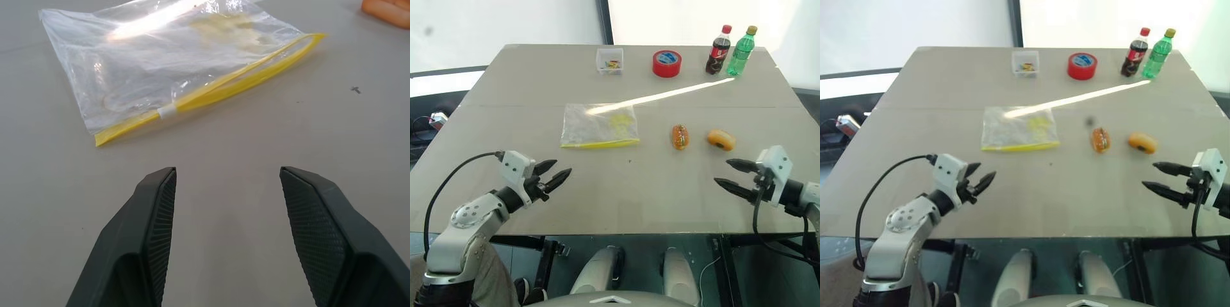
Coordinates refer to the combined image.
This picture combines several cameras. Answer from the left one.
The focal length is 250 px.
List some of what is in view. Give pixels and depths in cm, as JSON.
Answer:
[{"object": "bag", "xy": [180, 60], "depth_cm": 23.0}]

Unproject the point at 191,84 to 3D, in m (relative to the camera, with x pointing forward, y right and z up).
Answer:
(0.213, -0.011, 0.060)

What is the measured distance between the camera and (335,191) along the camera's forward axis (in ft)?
0.239

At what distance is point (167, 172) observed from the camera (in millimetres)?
91

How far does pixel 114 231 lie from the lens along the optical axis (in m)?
0.064

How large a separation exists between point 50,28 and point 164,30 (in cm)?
11.8

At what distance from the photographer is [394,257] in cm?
5.7

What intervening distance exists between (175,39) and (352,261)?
246mm

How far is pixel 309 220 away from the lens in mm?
78

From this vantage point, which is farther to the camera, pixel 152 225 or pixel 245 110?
pixel 245 110

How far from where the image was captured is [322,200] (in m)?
0.070

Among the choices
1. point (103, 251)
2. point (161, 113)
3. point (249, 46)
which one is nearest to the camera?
point (103, 251)

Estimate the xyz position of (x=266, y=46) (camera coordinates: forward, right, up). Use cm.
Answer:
(24.2, 6.0, 10.6)

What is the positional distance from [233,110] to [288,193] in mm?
113

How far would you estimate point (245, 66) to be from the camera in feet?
0.721

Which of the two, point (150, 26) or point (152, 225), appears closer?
point (152, 225)

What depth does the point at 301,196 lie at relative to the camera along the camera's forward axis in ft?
0.275
